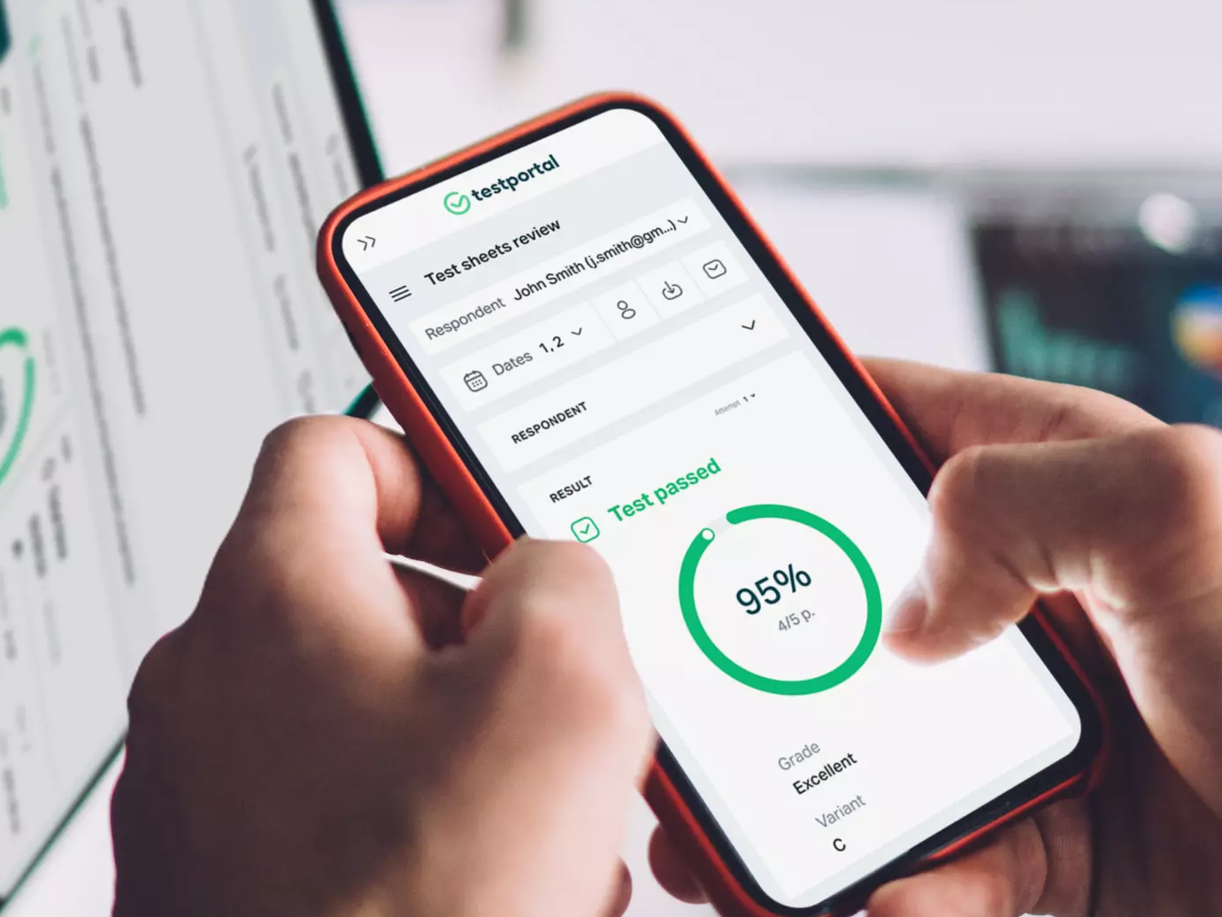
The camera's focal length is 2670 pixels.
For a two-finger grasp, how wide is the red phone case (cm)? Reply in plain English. In reality, the red phone case is 7.4 centimeters wide.
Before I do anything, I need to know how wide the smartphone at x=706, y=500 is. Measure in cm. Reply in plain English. The physical width of the smartphone at x=706, y=500 comes out to 7.6 centimeters.
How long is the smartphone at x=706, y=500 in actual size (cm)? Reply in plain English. The length of the smartphone at x=706, y=500 is about 15.6 centimeters.
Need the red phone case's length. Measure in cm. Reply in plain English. The longest visible dimension of the red phone case is 15.2 centimeters.
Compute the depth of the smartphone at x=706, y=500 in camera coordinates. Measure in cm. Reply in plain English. The scene depth at the smartphone at x=706, y=500 is 49.1 centimeters.
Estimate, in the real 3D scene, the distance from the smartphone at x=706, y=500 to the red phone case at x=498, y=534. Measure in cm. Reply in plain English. The red phone case at x=498, y=534 lies at a distance from the smartphone at x=706, y=500 of about 4.3 centimeters.
